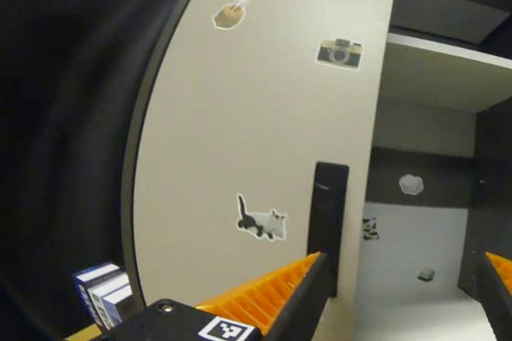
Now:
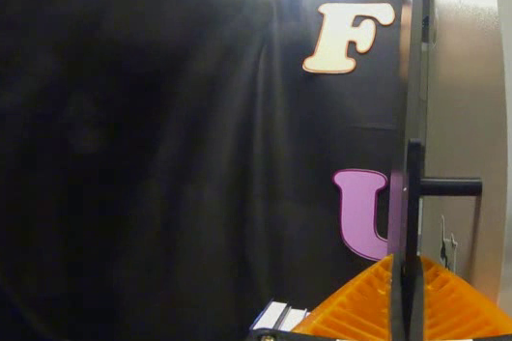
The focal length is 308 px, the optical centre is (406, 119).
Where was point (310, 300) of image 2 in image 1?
hidden
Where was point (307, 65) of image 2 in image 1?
hidden
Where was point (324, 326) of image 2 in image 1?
on the gripper
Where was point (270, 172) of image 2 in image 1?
hidden
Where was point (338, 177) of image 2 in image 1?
hidden
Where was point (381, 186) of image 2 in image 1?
hidden
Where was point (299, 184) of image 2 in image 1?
hidden
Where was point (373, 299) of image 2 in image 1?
on the gripper
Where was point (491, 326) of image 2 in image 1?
on the gripper
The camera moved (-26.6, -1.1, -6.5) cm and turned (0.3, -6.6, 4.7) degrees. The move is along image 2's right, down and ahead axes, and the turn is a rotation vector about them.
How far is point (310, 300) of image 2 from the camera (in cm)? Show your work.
Match in image 1: hidden, so can't triangulate
Depth by eye ≈ 69.7 cm
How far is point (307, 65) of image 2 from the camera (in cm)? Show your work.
Match in image 1: hidden, so can't triangulate
Depth by eye ≈ 90.4 cm
